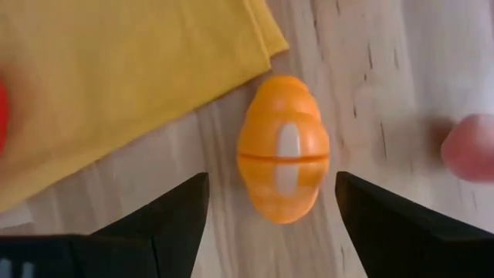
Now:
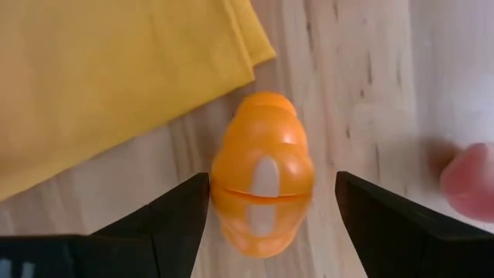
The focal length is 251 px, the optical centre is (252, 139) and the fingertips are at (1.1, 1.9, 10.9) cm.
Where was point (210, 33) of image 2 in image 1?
[232, 28]
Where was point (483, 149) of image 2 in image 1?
[475, 118]
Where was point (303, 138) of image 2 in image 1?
[317, 112]
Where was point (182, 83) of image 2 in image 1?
[210, 72]
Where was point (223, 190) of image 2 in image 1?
[249, 158]
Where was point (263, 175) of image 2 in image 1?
[285, 139]
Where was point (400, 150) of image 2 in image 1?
[403, 125]
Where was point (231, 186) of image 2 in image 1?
[257, 153]
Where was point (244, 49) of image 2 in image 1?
[261, 40]
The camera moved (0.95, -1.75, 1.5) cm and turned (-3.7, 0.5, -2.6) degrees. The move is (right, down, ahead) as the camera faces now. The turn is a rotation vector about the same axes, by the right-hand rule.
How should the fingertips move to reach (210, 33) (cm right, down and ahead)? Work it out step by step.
Match in image 1: (232, 28)
Lens distortion: small
Without the rotation = (232, 28) rotated by (3.7, -0.5, 2.6) degrees = (235, 7)
Disparity in y = 7 - 33 = -26 px
Pixels from centre = 7 - 139 = -132 px
Depth = (focal length · move down - pixels from centre · move ahead) / disparity = (251 · (-1.75) - (-132) · 1.5) / (-26) = (-439.25 - (-198)) / (-26) = -241.25 / (-26) = 9.3 cm
Right of the camera = (x - centre x) · depth / focal length = (210 - 252) · 9.3 / 251 = -1.6 cm
Down from the camera = (y - centre y) · depth / focal length = (33 - 139) · 9.3 / 251 = -3.9 cm
From the fingertips = (right, down, depth) - fingertips = (-1.6, -3.9, 9.3) - (1.1, 1.9, 10.9) = (-2.7, -5.8, -1.6) cm
Between the fingers? no
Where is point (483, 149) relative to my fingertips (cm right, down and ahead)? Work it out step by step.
Match in image 1: (475, 118)
Lens distortion: small
Without the rotation = (475, 118) rotated by (3.7, -0.5, 2.6) degrees = (474, 112)
Disparity in y = 112 - 149 = -37 px
Pixels from centre = 112 - 139 = -27 px
Depth = (focal length · move down - pixels from centre · move ahead) / disparity = (251 · (-1.75) - (-27) · 1.5) / (-37) = (-439.25 - (-40.5)) / (-37) = -398.75 / (-37) = 10.8 cm
Right of the camera ≈ 10.1 cm
Down from the camera ≈ 0.4 cm
From the fingertips = (right, down, depth) - fingertips = (10.1, 0.4, 10.8) - (1.1, 1.9, 10.9) = (9.0, -1.5, -0.1) cm
Between the fingers? no
